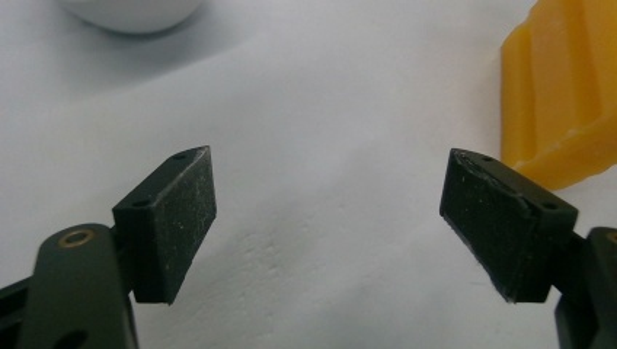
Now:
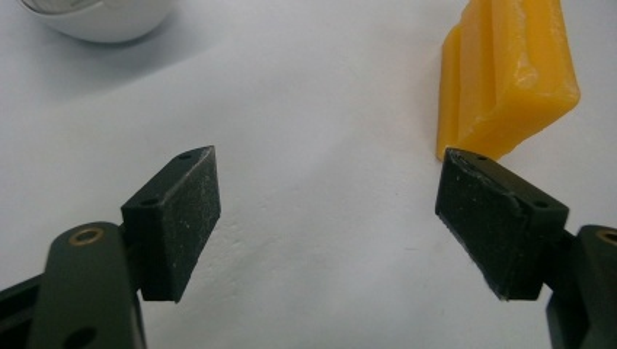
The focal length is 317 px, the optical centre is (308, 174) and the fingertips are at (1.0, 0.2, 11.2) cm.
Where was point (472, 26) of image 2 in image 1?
[549, 24]
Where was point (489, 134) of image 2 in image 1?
[580, 151]
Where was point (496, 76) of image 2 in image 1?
[600, 80]
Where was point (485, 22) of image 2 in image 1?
[572, 17]
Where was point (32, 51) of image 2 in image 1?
[52, 41]
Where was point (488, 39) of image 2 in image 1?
[578, 37]
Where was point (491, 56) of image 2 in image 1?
[585, 56]
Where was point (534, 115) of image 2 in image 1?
out of view
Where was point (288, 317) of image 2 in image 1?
out of view
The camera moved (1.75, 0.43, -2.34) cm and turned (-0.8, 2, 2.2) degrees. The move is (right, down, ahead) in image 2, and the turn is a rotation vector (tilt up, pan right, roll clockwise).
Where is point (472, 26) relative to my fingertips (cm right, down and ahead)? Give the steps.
Match in image 1: (549, 24)
Lens distortion: small
Without the rotation = (549, 24) rotated by (0.8, -2, -2.2) degrees = (528, 14)
Parallax in x = 528 - 472 = 56 px
Pixels from centre = 528 - 308 = 220 px
Depth = (focal length × move right - pixels from centre × move ahead) / parallax = (317 × 1.75 - 220 × (-2.34)) / 56 = (554.75 - (-514.8)) / 56 = 1069.55 / 56 = 19.1 cm
Right of the camera = (x - centre x) × depth / focal length = (472 - 308) × 19.1 / 317 = 9.9 cm
Down from the camera = (y - centre y) × depth / focal length = (26 - 174) × 19.1 / 317 = -8.9 cm
Offset = (right, down, depth) - fingertips = (9.9, -8.9, 19.1) - (1.0, 0.2, 11.2) = (8.9, -9.1, 7.9) cm
Would closing now pinch that exact spot? no
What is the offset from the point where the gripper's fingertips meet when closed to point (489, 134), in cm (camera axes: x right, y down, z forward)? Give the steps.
Match in image 1: (580, 151)
Lens distortion: small
Without the rotation = (580, 151) rotated by (0.8, -2, -2.2) degrees = (561, 137)
Parallax in x = 561 - 489 = 72 px
Pixels from centre = 561 - 308 = 253 px
Depth = (focal length × move right - pixels from centre × move ahead) / parallax = (317 × 1.75 - 253 × (-2.34)) / 72 = (554.75 - (-592.02)) / 72 = 1146.77 / 72 = 15.9 cm
Right of the camera = (x - centre x) × depth / focal length = (489 - 308) × 15.9 / 317 = 9.1 cm
Down from the camera = (y - centre y) × depth / focal length = (134 - 174) × 15.9 / 317 = -2.0 cm
Offset = (right, down, depth) - fingertips = (9.1, -2.0, 15.9) - (1.0, 0.2, 11.2) = (8.1, -2.2, 4.7) cm
Would closing now pinch that exact spot? no
